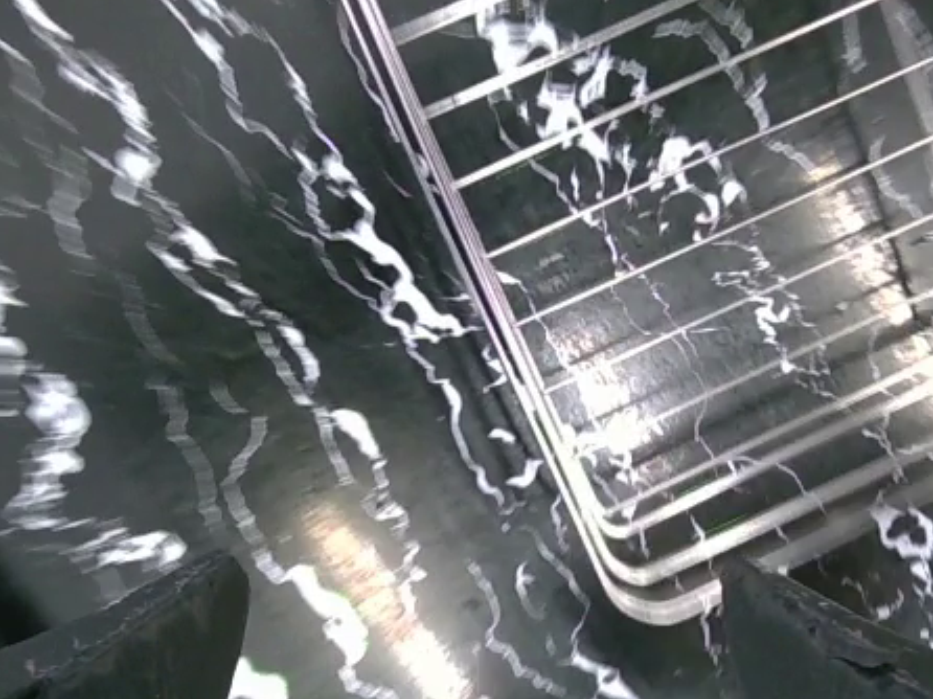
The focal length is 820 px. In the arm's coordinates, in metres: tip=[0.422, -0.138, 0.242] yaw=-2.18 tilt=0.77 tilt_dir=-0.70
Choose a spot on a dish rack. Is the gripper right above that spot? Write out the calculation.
Dish rack: pixel (783, 210)
Spot straight below the gripper: (448, 455)
Error right in the picture: about 0.147 m
Error up in the picture: about 0.110 m
Picture right, in the arm's axes = (cos(yaw), sin(yaw)) = (cos(-2.18), sin(-2.18)) = (-0.572, -0.820)
Picture up, in the arm's axes = (-sin(yaw), cos(yaw)) = (0.820, -0.572)
Move = error right * picture right + error up * picture up = 0.147 * (-0.572, -0.820) + 0.110 * (0.820, -0.572) = (0.006, -0.183) m
Goal = tip + move = (0.422, -0.138) + (0.006, -0.183) = (0.428, -0.321) m
Distance to move = sqrt(0.006^2 + (-0.183)^2) = 0.183 m
Lined up (within 0.02 m)? 0.183 >= 0.02, so no
